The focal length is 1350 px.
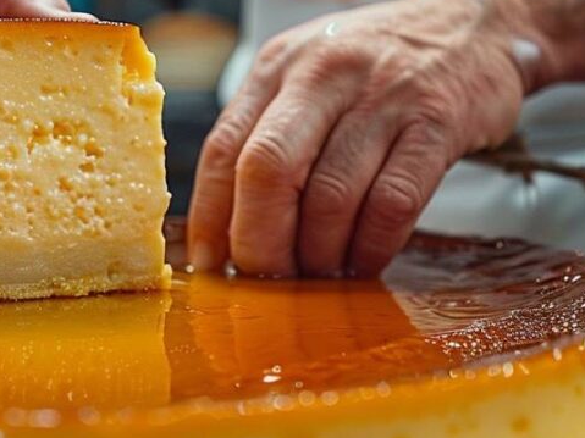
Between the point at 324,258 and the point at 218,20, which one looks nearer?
the point at 324,258

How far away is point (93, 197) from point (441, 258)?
1.06 feet

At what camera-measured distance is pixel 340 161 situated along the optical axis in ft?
3.41

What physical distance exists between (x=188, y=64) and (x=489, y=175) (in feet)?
7.71

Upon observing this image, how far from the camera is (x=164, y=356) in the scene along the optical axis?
29.2 inches

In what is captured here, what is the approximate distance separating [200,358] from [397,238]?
350 millimetres

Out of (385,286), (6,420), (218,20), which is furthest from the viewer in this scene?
(218,20)

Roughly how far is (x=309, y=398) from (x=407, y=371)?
0.08 m

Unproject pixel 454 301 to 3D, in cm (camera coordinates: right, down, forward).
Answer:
(11, 6, 91)

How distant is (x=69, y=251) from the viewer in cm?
94

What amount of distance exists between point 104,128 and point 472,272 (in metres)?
0.31

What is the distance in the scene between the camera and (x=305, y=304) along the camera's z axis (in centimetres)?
92

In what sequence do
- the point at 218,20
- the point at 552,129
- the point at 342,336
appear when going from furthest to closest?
1. the point at 218,20
2. the point at 552,129
3. the point at 342,336

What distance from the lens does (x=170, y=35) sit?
3903 mm

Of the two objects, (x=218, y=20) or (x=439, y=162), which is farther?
(x=218, y=20)

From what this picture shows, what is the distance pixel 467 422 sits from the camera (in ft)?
2.12

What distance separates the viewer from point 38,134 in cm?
90

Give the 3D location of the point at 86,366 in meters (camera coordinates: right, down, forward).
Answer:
(-0.11, 0.08, 0.72)

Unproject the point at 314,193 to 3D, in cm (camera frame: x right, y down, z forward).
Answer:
(2, -2, 103)

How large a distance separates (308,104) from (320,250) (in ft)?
0.37

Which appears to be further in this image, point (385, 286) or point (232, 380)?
point (385, 286)

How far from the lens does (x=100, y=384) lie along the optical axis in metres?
0.67

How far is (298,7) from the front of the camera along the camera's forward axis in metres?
1.78
